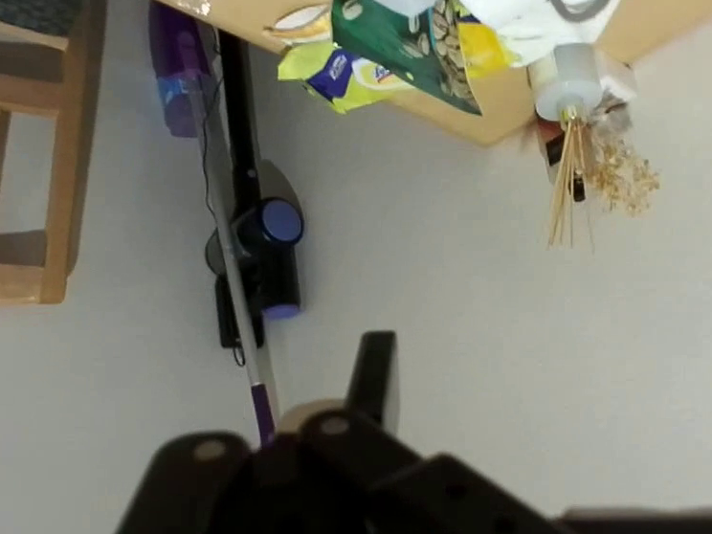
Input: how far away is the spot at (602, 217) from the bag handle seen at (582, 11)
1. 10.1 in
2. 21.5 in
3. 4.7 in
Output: 1. 10.1 in
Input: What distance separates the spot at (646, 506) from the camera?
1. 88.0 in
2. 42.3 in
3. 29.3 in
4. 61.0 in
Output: 3. 29.3 in
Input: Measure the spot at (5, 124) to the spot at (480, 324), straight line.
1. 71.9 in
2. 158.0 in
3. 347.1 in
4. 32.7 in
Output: 4. 32.7 in
